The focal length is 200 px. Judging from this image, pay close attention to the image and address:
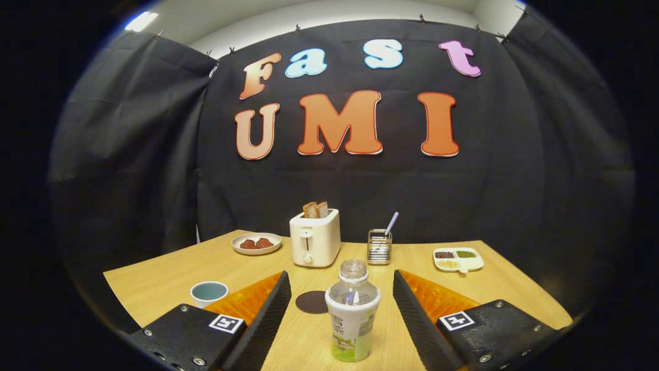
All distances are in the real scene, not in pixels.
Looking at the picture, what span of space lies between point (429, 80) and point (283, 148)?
734 mm

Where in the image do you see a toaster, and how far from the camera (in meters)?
[314, 236], 0.535 meters

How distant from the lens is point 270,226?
3.049 ft

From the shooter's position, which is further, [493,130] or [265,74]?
[265,74]

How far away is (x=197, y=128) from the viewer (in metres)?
1.083

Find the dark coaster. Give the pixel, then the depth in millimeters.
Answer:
(313, 301), 354 millimeters

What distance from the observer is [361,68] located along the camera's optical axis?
0.769m

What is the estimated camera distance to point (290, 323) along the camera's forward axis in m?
0.283

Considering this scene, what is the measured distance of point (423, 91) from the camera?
0.691 metres

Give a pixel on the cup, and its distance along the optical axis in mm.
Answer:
[209, 293], 268 mm

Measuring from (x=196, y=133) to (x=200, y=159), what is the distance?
209 mm

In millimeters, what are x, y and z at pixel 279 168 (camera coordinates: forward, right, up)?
(885, -226, 89)

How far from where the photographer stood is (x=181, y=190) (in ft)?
3.183

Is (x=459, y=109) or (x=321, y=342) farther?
(x=459, y=109)

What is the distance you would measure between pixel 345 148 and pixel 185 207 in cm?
99.8

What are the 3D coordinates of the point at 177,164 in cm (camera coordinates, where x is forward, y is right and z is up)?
(96.1, -91.4, 15.1)

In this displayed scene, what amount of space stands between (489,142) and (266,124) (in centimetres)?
99.4

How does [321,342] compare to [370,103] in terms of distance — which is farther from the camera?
[370,103]

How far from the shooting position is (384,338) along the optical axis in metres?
0.230

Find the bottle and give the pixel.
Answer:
(352,314)

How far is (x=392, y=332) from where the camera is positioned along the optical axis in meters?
0.241
